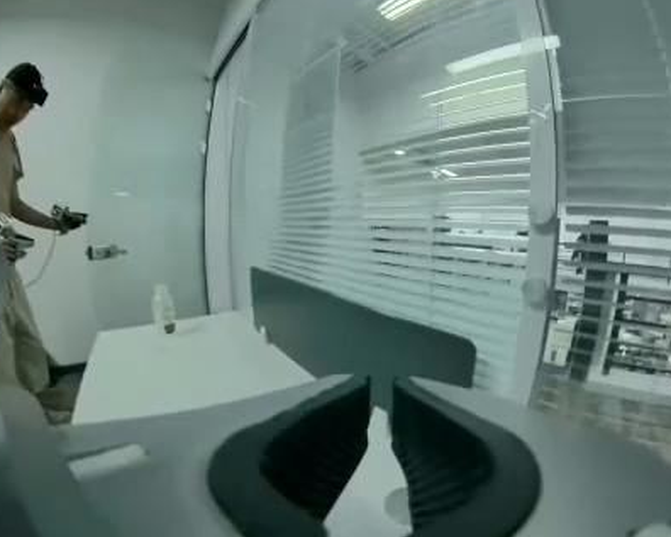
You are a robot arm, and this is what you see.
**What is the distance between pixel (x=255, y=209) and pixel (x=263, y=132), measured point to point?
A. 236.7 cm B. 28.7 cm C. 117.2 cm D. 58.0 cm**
B.

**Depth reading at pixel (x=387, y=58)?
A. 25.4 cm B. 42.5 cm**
B.

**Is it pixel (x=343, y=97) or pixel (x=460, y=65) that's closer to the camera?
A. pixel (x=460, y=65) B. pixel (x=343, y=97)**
A.

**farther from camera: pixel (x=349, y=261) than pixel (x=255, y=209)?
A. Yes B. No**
B.

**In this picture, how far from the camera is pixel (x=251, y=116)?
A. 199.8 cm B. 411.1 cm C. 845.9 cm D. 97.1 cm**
D.

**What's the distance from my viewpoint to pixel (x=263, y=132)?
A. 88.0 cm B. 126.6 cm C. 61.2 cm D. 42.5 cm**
A.

